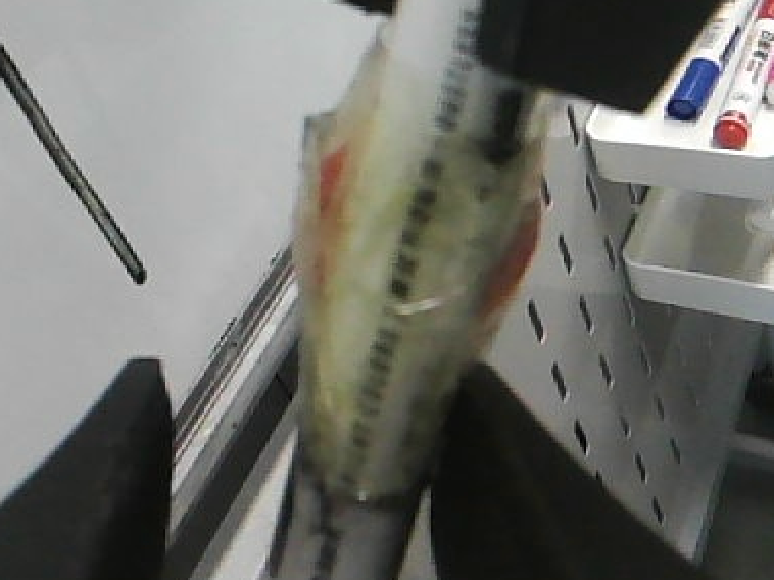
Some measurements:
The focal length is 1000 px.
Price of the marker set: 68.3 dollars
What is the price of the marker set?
68.3 dollars

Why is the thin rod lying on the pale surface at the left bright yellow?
The thin rod at the left is not bright yellow; it is dark grey.

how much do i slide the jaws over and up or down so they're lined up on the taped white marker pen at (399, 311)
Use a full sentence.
For a straight-on approach to the taped white marker pen at (399, 311), shift the end effector 9 millimetres right and 22 millimetres up.

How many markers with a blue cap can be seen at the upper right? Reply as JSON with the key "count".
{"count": 1}

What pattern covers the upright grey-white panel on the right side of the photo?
Rows of elongated slots

